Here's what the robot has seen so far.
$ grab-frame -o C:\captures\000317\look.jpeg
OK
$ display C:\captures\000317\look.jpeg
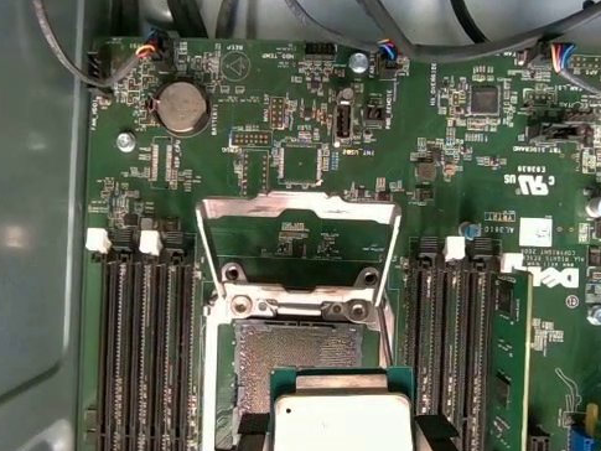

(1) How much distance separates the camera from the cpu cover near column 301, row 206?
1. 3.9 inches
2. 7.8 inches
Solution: 2
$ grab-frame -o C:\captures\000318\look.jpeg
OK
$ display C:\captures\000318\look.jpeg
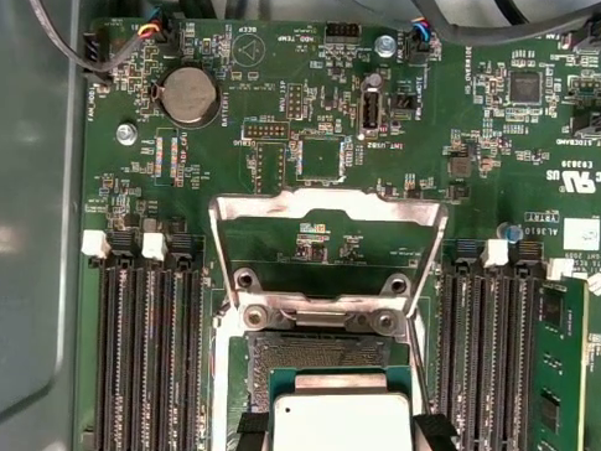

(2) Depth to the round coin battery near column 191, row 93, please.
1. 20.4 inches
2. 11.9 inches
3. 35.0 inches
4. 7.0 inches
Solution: 4
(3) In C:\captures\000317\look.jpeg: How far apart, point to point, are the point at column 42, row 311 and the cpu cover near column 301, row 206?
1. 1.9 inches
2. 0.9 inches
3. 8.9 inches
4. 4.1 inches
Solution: 4
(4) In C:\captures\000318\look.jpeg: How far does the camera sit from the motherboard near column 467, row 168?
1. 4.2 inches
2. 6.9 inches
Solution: 2
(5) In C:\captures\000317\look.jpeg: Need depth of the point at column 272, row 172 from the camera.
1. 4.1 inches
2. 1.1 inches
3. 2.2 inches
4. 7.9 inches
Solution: 4
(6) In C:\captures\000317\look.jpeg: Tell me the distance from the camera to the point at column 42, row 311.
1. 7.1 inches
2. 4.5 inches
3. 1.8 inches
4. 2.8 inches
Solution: 1
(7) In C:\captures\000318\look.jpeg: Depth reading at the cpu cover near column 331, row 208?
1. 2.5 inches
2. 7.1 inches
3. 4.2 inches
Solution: 2
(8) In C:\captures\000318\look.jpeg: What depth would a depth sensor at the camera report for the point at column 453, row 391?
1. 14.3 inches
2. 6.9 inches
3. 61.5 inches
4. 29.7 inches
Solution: 2
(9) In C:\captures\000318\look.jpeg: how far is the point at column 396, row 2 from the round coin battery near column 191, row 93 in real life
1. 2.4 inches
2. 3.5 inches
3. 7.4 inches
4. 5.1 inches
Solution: 2
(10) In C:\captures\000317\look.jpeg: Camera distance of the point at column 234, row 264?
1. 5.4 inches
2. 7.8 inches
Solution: 2
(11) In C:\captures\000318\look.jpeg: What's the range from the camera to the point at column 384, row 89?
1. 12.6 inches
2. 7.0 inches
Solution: 2
